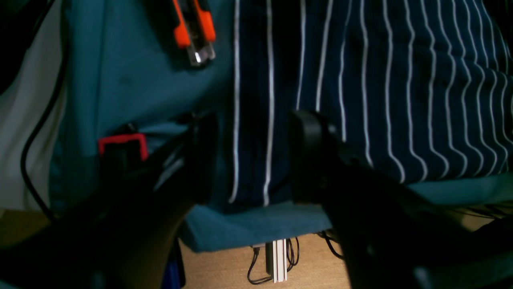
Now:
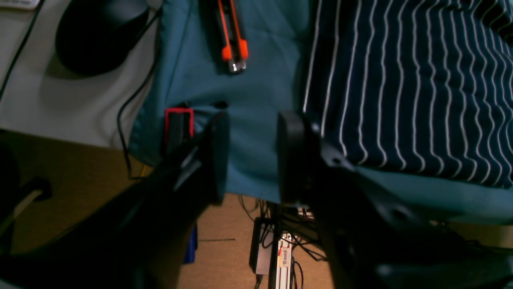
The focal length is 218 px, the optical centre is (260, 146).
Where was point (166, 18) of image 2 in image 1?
out of view
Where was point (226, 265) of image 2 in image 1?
hidden
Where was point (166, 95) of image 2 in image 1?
[95, 117]
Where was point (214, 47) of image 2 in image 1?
[161, 26]
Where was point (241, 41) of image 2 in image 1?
[202, 14]
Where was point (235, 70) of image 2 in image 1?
[198, 61]
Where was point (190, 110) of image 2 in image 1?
[139, 134]
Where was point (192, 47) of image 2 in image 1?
[125, 30]
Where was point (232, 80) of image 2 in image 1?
[197, 78]
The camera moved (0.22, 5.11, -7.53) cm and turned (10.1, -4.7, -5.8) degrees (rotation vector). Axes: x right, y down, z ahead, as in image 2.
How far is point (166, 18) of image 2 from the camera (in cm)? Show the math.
Match in image 1: out of view, so can't triangulate
Depth by eye ≈ 24.4 cm
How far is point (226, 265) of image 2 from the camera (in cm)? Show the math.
Match in image 1: hidden, so can't triangulate
Depth by eye ≈ 91.7 cm
